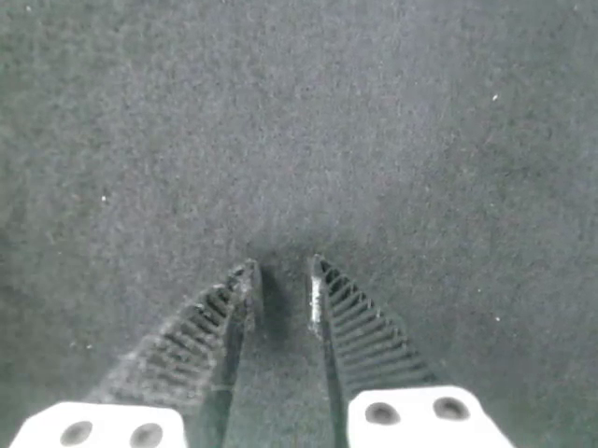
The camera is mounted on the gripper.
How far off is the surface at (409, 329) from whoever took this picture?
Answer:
13.2 cm
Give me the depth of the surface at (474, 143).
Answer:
12.9 cm
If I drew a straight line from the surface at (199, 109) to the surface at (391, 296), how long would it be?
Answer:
8.0 cm
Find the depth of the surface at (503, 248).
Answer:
13.3 cm
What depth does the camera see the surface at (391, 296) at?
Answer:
13.1 cm
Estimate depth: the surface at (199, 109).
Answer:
12.1 cm
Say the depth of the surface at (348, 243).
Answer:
12.8 cm
